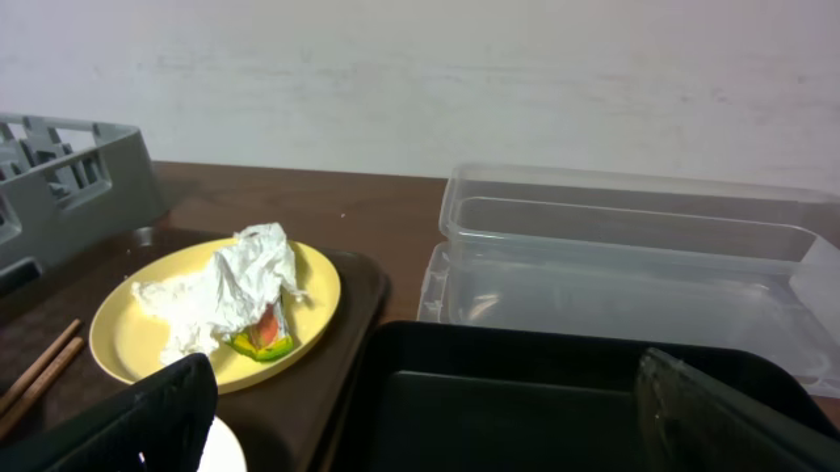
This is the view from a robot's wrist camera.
<question>What translation, sideways and vertical only, points the jaws at the black tray @ (479, 399) in cm? Answer in JSON. Positive means left and down.</question>
<answer>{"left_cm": -4.3, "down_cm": 15.2}</answer>
<question>how far ahead of the gripper tips is the black tray @ (479, 399) along its axis
Report lengths in cm. Answer in JSON.</question>
<answer>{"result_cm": 14.6}</answer>
<question>Tell me the sideways offset of the yellow plate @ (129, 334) relative to the end effector. Report lengths in cm. Answer in JSON. Count left as positive.</question>
<answer>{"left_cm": 22.1}</answer>
<question>How far ahead of your fingertips is the yellow plate, counting only the way the gripper faces in cm? Answer in JSON.</question>
<answer>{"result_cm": 18.9}</answer>
